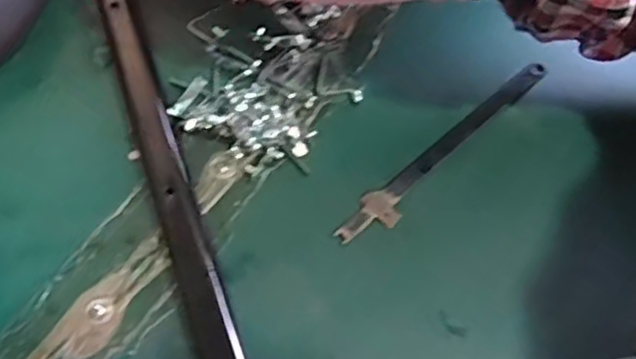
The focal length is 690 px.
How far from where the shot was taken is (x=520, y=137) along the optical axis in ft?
1.391

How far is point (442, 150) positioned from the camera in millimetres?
422

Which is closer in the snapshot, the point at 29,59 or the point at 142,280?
the point at 142,280

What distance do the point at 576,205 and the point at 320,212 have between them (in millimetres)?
152

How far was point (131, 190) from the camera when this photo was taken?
0.414 meters

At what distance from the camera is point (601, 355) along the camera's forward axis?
0.369 metres

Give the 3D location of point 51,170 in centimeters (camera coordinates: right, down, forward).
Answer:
(-16.4, -0.5, 42.1)

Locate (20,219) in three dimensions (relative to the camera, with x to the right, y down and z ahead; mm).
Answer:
(-178, 24, 409)

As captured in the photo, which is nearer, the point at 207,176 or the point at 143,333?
the point at 143,333

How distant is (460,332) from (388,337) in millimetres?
40

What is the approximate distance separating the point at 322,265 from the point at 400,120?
0.354ft

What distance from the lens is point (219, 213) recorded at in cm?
40.5

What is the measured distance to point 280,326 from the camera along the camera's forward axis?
0.378 meters

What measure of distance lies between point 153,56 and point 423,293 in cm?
22.9

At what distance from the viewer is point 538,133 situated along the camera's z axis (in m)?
0.424

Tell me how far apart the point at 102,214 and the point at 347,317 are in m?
0.157

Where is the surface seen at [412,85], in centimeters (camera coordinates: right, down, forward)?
(6.1, -6.0, 44.4)

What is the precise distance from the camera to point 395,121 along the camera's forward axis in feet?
1.416

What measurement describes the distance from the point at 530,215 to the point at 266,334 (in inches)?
6.63

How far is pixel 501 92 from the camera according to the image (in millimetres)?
435
